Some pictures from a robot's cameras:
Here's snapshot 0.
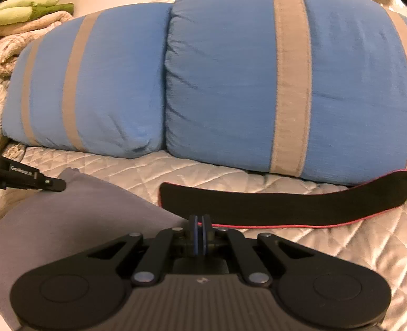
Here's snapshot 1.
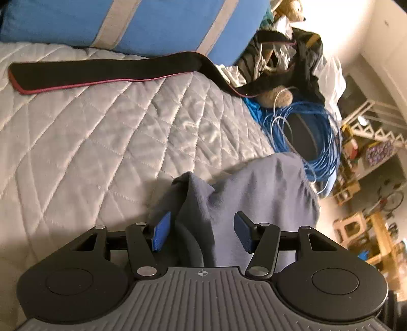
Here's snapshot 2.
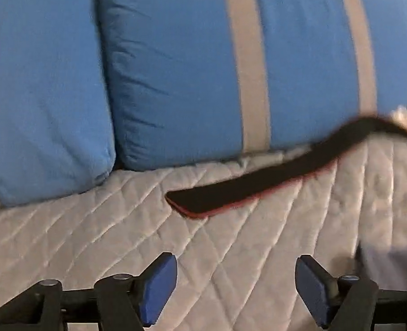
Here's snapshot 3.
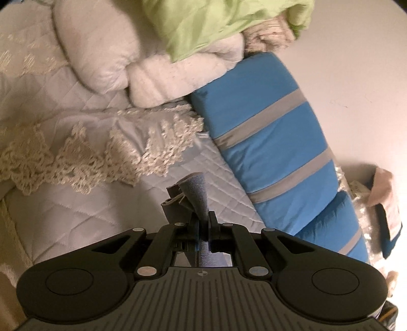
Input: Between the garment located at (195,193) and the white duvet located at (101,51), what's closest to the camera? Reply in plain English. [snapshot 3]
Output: The garment is nearer.
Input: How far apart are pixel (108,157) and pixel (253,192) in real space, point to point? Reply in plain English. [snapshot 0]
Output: It's about 10.4 inches.
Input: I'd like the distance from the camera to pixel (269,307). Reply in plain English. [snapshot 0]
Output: I'd estimate 1.6 inches.
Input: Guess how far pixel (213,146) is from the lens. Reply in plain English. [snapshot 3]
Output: 22.5 inches.
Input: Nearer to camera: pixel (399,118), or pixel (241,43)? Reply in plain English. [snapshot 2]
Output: Pixel (241,43) is closer to the camera.
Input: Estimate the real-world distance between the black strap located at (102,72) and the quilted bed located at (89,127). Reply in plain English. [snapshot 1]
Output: approx 3.7 inches
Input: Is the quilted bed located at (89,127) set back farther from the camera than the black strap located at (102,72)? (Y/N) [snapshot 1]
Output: N.
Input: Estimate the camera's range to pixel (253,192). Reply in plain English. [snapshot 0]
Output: It's about 8.8 inches away.
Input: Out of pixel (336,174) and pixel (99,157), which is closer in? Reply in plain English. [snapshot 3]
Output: The closer one is pixel (99,157).
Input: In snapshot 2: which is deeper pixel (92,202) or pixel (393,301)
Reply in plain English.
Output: Pixel (92,202) is farther.
